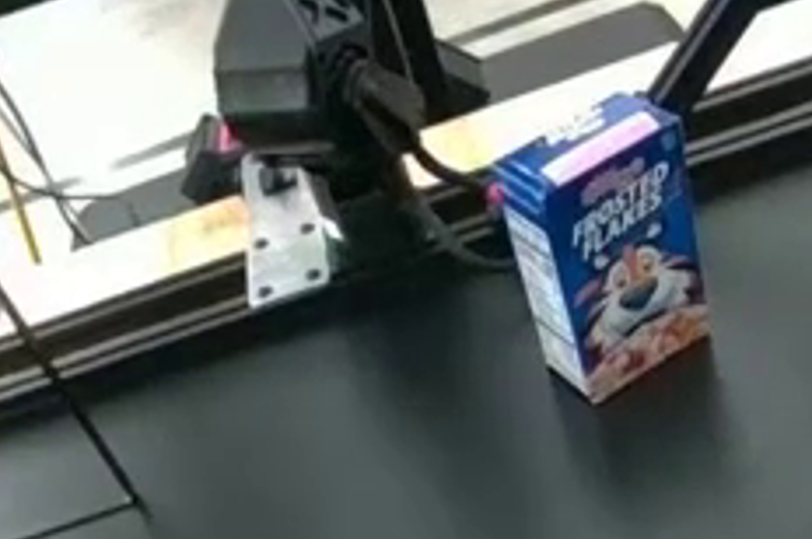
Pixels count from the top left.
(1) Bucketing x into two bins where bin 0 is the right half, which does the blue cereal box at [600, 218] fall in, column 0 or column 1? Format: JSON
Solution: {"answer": "column 0"}
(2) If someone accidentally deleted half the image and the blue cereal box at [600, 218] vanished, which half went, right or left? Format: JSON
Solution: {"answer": "right"}
